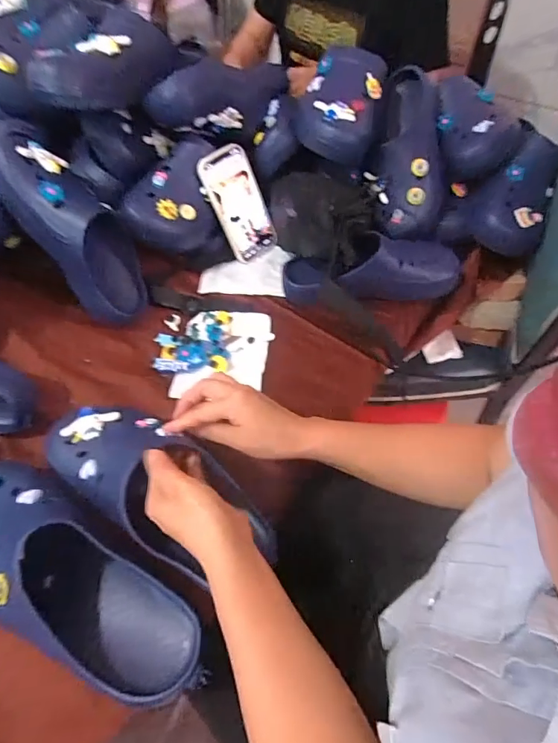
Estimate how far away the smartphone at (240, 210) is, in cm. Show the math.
Opposite edges: (213, 151), (262, 255)
Physical size across the line of sight ~ 17.8 cm
Size in the image = sqrt((262 - 213)**2 + (255 - 151)**2) = 115 px
Focal length ~ 450 px
Depth = focal length * physical size / size in the image = 450 * 17.8 / 115 = 69.7 cm
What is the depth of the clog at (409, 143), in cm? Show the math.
Opposite edges: (405, 69), (413, 238)
Physical size across the line of sight ~ 26.1 cm
Size in the image = sqrt((413 - 405)**2 + (238 - 69)**2) = 169 px
Depth = focal length * physical size / size in the image = 450 * 26.1 / 169 = 69.5 cm
